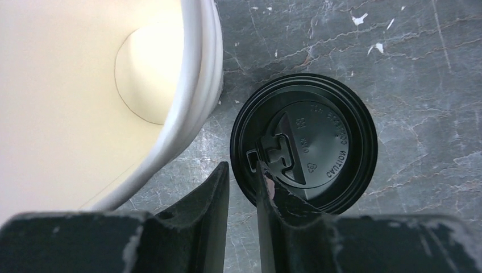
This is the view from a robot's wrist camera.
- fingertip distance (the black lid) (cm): 4.8
